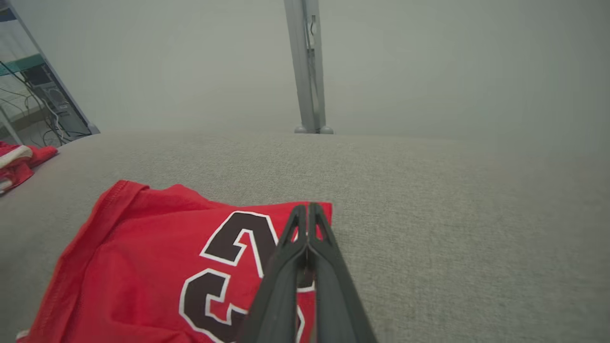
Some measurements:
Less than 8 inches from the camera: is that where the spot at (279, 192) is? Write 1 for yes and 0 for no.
0
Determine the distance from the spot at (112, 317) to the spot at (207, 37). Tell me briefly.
Around 26.8 inches, point to point.
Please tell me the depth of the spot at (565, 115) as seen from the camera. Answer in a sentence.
The spot at (565, 115) sits about 18.2 inches away.
